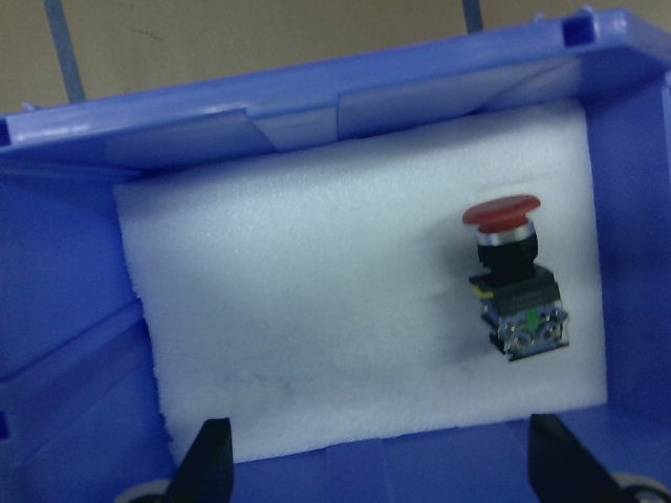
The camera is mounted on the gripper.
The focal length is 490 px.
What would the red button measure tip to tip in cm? ~3.5 centimetres
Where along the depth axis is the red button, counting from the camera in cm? ~23.6 centimetres
